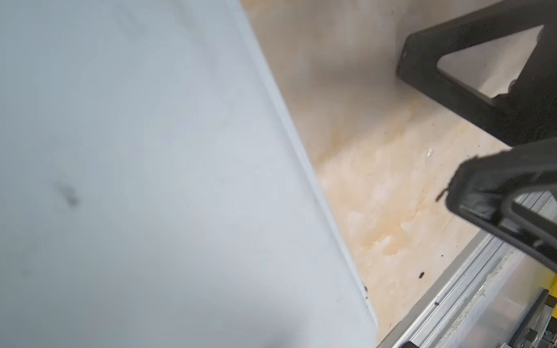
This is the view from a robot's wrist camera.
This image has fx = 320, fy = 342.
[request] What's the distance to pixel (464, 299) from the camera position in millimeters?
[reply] 273 mm.
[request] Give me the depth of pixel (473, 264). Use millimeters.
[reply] 262 mm.
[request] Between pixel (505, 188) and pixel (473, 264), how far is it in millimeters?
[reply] 225 mm.
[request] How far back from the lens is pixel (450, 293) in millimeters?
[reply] 248 mm.
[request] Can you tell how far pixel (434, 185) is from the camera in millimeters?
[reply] 184 mm.
